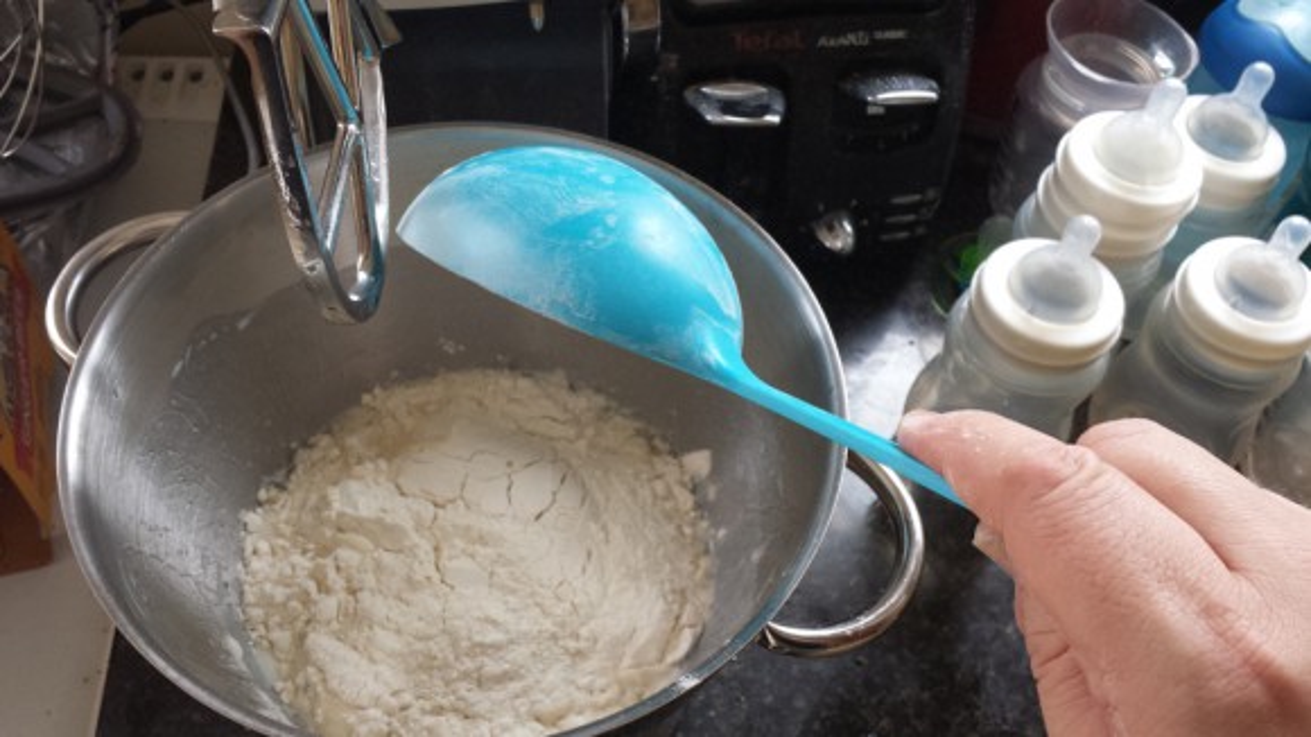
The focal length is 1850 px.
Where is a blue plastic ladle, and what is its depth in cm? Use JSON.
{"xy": [611, 270], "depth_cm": 66.1}
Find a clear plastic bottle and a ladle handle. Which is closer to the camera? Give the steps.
Clear plastic bottle: pixel (1122, 191), depth ≈ 70.9 cm
Ladle handle: pixel (839, 430), depth ≈ 61.0 cm
Comparison: 61.0 < 70.9
Closer: ladle handle
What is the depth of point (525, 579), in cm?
74.3
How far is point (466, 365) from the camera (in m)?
0.828
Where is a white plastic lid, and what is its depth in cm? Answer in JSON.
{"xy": [1049, 299], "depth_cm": 68.8}
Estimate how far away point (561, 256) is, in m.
0.666
